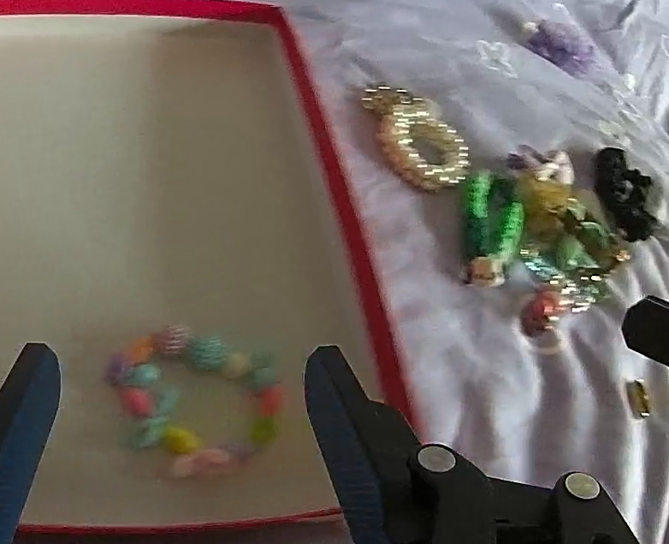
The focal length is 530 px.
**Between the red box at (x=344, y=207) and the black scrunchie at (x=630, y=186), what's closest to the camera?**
The red box.

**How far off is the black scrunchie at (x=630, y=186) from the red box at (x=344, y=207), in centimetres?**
About 27.9 centimetres.

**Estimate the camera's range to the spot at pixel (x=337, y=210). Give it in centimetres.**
About 23.6 centimetres.

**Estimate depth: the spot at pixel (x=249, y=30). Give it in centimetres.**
About 30.9 centimetres.

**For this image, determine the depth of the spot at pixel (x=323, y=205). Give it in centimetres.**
About 24.5 centimetres.

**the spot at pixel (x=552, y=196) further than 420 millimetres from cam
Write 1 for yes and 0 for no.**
0

